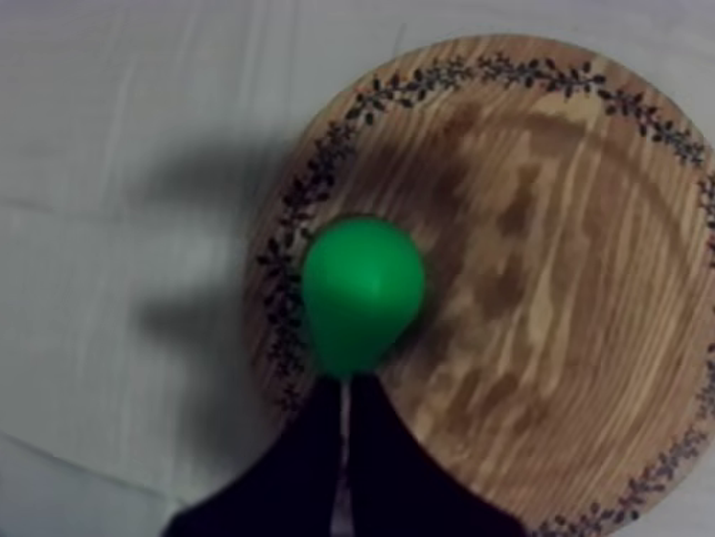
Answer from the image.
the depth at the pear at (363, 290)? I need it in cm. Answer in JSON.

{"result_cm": 25.4}

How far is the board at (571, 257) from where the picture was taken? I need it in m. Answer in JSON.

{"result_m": 0.298}

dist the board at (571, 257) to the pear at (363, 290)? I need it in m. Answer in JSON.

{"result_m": 0.127}

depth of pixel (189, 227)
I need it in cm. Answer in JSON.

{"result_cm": 31.7}

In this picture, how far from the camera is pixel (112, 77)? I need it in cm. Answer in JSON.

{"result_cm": 32.2}

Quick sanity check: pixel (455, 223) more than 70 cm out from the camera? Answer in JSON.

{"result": false}

